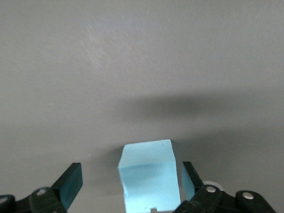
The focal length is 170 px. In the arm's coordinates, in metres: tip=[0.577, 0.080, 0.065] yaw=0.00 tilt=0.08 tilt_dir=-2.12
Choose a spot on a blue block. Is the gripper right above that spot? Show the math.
Blue block: pixel (149, 177)
Spot straight below the gripper: (133, 169)
Gap right in the picture ~ 0.016 m
Gap up in the picture ~ -0.009 m
Picture right, in the arm's axes = (cos(yaw), sin(yaw)) = (cos(0.00), sin(0.00)) = (1.000, 0.000)
Picture up, in the arm's axes = (-sin(yaw), cos(yaw)) = (0.000, 1.000)
Move = gap right * picture right + gap up * picture up = 0.016 * (1.000, 0.000) + (-0.009) * (0.000, 1.000) = (0.016, -0.009) m
Target = tip + move = (0.577, 0.080) + (0.016, -0.009) = (0.593, 0.071) m
Distance to move = sqrt(0.016**2 + (-0.009)**2) = 0.018 m
Lined up (within 0.02 m)? 0.018 < 0.02, so yes
